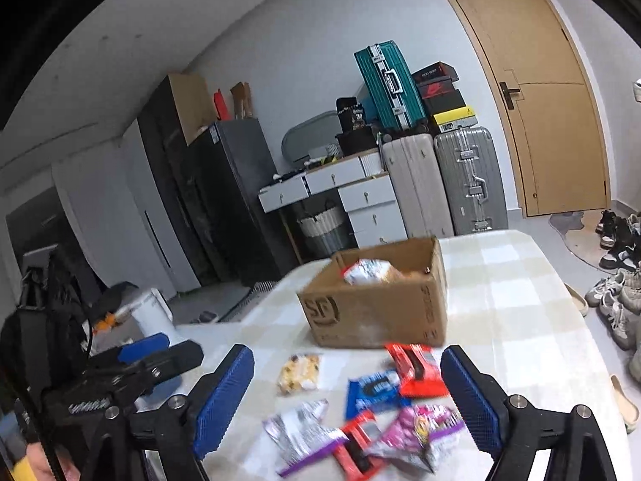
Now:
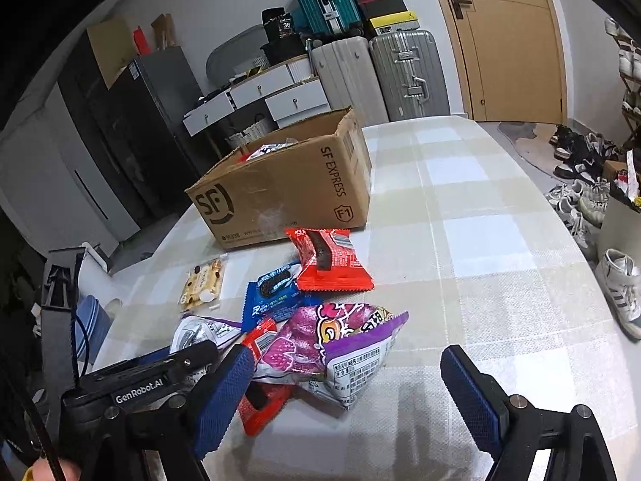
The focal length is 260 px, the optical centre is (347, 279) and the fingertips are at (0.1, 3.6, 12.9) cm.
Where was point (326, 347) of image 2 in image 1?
[423, 435]
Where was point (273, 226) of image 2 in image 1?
[370, 337]
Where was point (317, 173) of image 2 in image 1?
[415, 304]
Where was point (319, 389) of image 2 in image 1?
[416, 460]
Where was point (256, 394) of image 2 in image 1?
[364, 463]
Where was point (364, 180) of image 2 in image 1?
[445, 305]
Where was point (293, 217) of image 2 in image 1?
[389, 333]
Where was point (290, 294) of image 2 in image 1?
[390, 396]
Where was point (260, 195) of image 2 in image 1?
[365, 312]
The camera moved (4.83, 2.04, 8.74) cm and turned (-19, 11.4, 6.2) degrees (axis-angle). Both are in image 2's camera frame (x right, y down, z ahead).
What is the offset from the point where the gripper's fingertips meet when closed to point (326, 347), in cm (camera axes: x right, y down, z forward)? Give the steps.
Same point in image 1: (423, 435)
Lens distortion: too large to triangulate
Depth by eye ≈ 13.9 cm
Right of the camera ≈ -1.2 cm
Down from the camera ≈ 3.8 cm
Offset = (right, down, depth) − fingertips = (-1.2, 3.8, 13.9) − (0.1, 3.6, 12.9) = (-1.3, 0.2, 1.0) cm
Between the fingers? maybe
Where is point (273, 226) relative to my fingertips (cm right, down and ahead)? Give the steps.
Same point in image 1: (370, 337)
Lens distortion: too large to triangulate
Depth by eye ≈ 29.6 cm
Right of the camera ≈ -8.9 cm
Down from the camera ≈ -6.3 cm
Offset = (right, down, depth) − fingertips = (-8.9, -6.3, 29.6) − (0.1, 3.6, 12.9) = (-9.0, -9.9, 16.7) cm
Between the fingers? no
